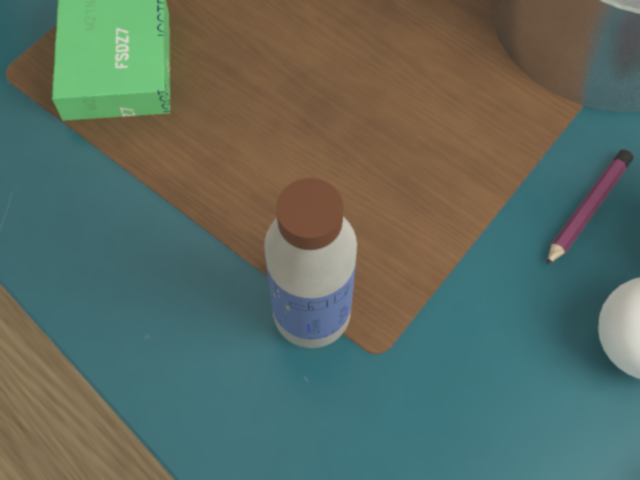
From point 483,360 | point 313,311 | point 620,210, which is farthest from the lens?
point 620,210

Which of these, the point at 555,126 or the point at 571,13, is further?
the point at 555,126

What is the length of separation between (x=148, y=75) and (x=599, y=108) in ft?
0.953

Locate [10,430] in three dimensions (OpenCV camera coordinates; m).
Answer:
(-0.498, 0.306, 1.386)

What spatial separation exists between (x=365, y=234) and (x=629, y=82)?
0.617 feet

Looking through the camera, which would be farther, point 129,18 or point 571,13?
point 129,18

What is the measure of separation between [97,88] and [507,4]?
0.265 metres

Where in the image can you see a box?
(111, 58)

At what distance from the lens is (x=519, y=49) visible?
56.2 cm

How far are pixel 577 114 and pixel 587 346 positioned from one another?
6.24 inches

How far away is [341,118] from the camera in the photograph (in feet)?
1.829

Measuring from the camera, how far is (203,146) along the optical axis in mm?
548

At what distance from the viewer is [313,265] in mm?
398

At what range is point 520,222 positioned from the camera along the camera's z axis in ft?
1.732

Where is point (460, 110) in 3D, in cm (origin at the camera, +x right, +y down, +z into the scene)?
(9.1, -8.4, 56.0)

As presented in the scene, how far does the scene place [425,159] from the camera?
545mm

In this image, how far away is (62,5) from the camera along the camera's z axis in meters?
0.564

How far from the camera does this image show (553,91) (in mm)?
564
